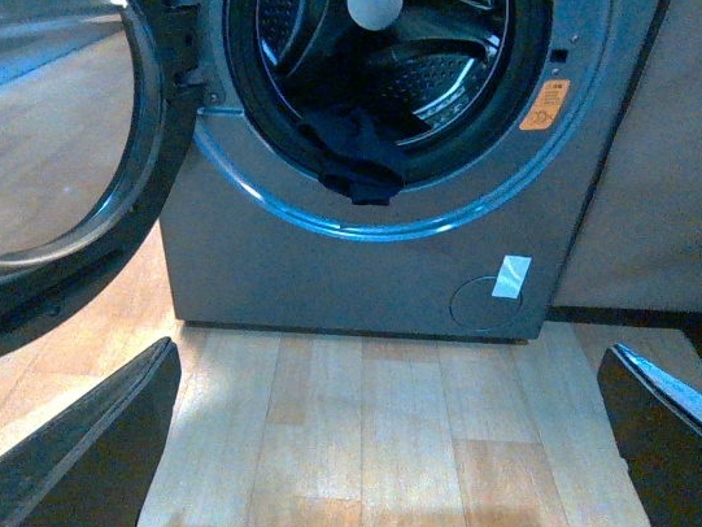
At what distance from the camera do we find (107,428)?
0.243 feet

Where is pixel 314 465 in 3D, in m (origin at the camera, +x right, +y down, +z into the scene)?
(-0.050, 0.277, 0.710)

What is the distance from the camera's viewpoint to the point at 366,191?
2.346 ft

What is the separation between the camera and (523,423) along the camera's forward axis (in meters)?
0.791

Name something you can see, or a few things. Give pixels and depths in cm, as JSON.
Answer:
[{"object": "wooden floor", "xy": [363, 379], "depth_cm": 83.9}]

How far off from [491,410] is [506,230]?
28.0 cm

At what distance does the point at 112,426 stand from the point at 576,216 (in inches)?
31.03

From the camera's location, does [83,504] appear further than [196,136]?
No

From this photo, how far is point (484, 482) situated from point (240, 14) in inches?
26.78

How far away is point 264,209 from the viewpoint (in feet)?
2.516

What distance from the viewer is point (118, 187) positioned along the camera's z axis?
56.5 cm

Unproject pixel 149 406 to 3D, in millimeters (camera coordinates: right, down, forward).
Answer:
(-34, 24, 86)

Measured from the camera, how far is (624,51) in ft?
2.062

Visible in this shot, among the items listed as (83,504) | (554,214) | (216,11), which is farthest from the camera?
(554,214)

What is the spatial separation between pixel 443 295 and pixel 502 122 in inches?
11.56

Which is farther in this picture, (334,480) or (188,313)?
(188,313)

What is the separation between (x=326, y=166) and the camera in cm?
71.1

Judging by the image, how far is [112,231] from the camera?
21.89 inches
